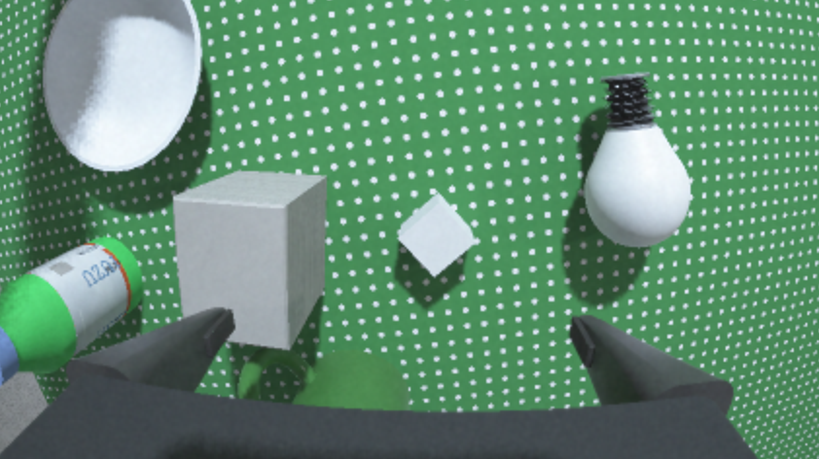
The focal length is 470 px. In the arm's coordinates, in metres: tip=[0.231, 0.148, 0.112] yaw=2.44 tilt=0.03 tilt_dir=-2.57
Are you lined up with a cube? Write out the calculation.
Cube: pixel (436, 234)
Going straight down, the gripper lands at: (410, 241)
Offset right in the picture ≈ 0.013 m
Offset up in the picture ≈ 0.003 m
Picture right, in the arm's axes = (cos(yaw), sin(yaw)) = (cos(2.44), sin(2.44)) = (-0.764, 0.645)
Picture up, in the arm's axes = (-sin(yaw), cos(yaw)) = (-0.645, -0.764)
Move = offset right × picture right + offset up × picture up = 0.013 × (-0.764, 0.645) + 0.003 × (-0.645, -0.764) = (-0.012, 0.006) m
New position = tip + move = (0.231, 0.148) + (-0.012, 0.006) = (0.219, 0.154) m
Length of the move = √((-0.012)² + 0.006²) = 0.013 m
Lined up (within 0.02 m)? 0.013 < 0.02, so yes
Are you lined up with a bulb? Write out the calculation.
Bulb: pixel (635, 172)
Going straight down, the gripper lands at: (410, 241)
Offset right in the picture ≈ 0.100 m
Offset up in the picture ≈ 0.039 m
Picture right, in the arm's axes = (cos(yaw), sin(yaw)) = (cos(2.44), sin(2.44)) = (-0.764, 0.645)
Picture up, in the arm's axes = (-sin(yaw), cos(yaw)) = (-0.645, -0.764)
Move = offset right × picture right + offset up × picture up = 0.100 × (-0.764, 0.645) + 0.039 × (-0.645, -0.764) = (-0.102, 0.035) m
New position = tip + move = (0.231, 0.148) + (-0.102, 0.035) = (0.129, 0.183) m
Length of the move = √((-0.102)² + 0.035²) = 0.108 m
Lined up (within 0.02 m)? 0.108 ≥ 0.02, so no
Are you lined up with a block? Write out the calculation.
Block: pixel (253, 251)
Going straight down, the gripper lands at: (410, 241)
Offset right in the picture ≈ -0.059 m
Offset up in the picture ≈ 0.010 m (measured parallel to the ground, though from here the point appears below the landing spot)
Picture right, in the arm's axes = (cos(yaw), sin(yaw)) = (cos(2.44), sin(2.44)) = (-0.764, 0.645)
Picture up, in the arm's axes = (-sin(yaw), cos(yaw)) = (-0.645, -0.764)
Move = offset right × picture right + offset up × picture up = -0.059 × (-0.764, 0.645) + 0.010 × (-0.645, -0.764) = (0.039, -0.046) m
New position = tip + move = (0.231, 0.148) + (0.039, -0.046) = (0.270, 0.102) m
Length of the move = √(0.039² + (-0.046)²) = 0.060 m
Lined up (within 0.02 m)? 0.060 ≥ 0.02, so no
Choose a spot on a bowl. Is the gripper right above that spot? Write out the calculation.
Bowl: pixel (121, 67)
Going straight down, the gripper lands at: (410, 241)
Offset right in the picture ≈ -0.171 m
Offset up in the picture ≈ 0.097 m
Picture right, in the arm's axes = (cos(yaw), sin(yaw)) = (cos(2.44), sin(2.44)) = (-0.764, 0.645)
Picture up, in the arm's axes = (-sin(yaw), cos(yaw)) = (-0.645, -0.764)
Move = offset right × picture right + offset up × picture up = -0.171 × (-0.764, 0.645) + 0.097 × (-0.645, -0.764) = (0.068, -0.184) m
New position = tip + move = (0.231, 0.148) + (0.068, -0.184) = (0.299, -0.036) m
Length of the move = √(0.068² + (-0.184)²) = 0.196 m
Lined up (within 0.02 m)? 0.196 ≥ 0.02, so no
